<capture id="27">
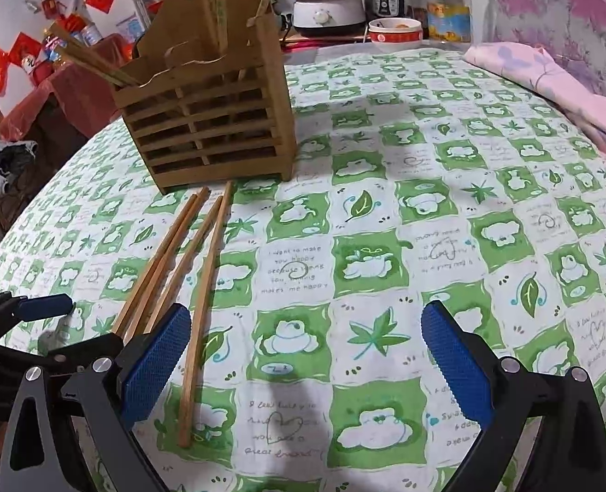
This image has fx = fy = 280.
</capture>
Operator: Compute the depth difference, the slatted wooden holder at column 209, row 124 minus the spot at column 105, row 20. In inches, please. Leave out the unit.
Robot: -46.0
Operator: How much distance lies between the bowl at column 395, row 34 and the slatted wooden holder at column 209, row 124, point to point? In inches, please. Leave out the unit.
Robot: 18.6
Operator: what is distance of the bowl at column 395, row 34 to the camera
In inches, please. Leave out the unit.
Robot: 17.0
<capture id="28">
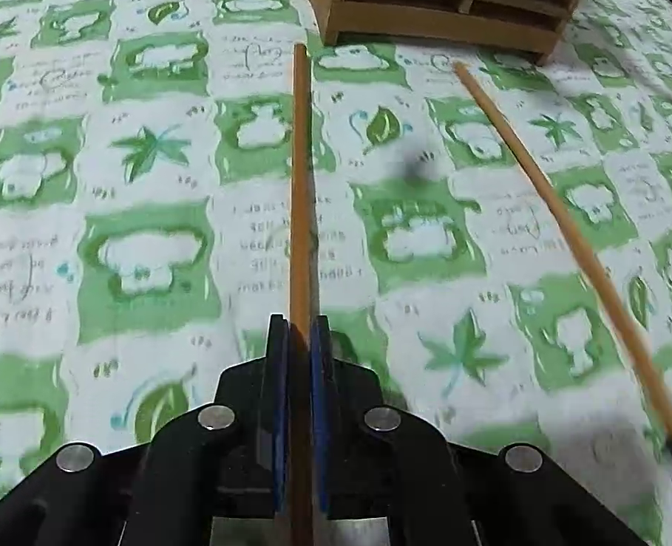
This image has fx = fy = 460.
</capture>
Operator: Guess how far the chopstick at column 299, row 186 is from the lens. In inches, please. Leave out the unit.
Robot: 6.2
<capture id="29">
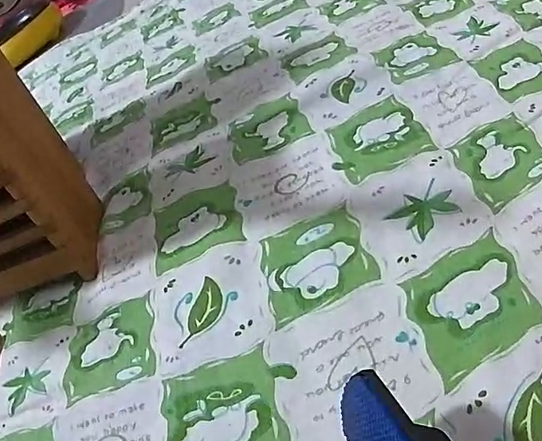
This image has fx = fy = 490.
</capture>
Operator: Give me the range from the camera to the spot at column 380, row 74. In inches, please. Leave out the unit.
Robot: 10.2
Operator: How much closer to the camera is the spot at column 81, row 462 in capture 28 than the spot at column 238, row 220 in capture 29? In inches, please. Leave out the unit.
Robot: 6.2
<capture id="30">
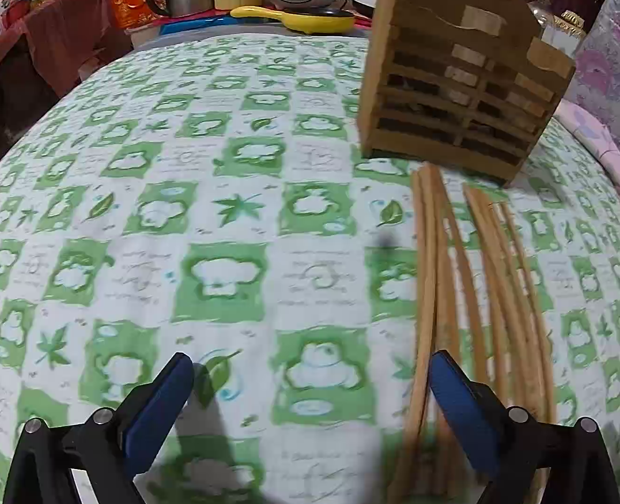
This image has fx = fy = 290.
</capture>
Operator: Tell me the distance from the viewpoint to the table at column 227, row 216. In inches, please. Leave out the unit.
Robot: 6.3
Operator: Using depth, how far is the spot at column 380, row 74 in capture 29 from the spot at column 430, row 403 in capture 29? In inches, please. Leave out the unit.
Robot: 7.1
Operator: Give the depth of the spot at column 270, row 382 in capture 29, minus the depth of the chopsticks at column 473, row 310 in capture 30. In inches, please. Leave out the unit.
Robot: 1.0
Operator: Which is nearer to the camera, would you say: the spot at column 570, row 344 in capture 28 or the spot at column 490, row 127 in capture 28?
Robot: spot at column 570, row 344 in capture 28
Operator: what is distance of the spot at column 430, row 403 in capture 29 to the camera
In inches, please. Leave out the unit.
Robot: 5.5
